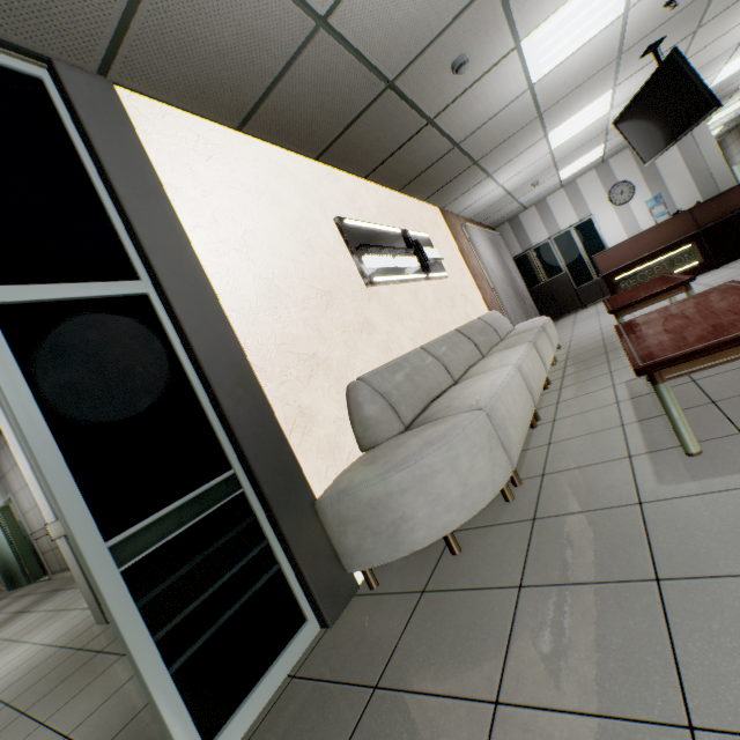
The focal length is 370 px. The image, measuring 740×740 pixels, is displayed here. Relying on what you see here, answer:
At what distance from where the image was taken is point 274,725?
1.49 metres

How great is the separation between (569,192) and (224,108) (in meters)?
10.4

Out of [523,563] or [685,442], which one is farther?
[685,442]

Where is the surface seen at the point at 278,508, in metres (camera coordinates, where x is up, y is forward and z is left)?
(-0.73, 1.95, 0.48)

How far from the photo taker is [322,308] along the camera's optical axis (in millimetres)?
2965

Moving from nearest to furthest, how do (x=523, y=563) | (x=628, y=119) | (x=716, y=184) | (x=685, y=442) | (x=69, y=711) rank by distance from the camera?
(x=523, y=563) → (x=685, y=442) → (x=69, y=711) → (x=628, y=119) → (x=716, y=184)

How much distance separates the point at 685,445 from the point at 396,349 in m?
2.30

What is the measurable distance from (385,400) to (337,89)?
2565 mm

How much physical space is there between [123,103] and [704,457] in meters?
3.70

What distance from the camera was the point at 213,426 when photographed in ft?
6.35

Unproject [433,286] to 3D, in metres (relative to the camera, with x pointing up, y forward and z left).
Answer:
(1.17, 5.17, -0.88)

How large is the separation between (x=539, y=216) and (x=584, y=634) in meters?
11.6

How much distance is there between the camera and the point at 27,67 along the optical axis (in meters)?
1.88

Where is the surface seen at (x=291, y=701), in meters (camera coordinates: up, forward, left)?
(-1.41, 1.57, 0.33)

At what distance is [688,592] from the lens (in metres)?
1.22

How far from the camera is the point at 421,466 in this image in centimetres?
197

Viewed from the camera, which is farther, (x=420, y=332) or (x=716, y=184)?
(x=716, y=184)

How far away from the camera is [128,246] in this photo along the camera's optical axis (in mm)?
1938

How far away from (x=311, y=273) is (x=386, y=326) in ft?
3.23

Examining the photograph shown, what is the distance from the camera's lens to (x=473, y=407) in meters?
2.43

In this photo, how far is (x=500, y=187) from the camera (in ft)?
24.9

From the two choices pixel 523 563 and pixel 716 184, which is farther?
pixel 716 184

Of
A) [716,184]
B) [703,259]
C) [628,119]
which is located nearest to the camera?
[628,119]
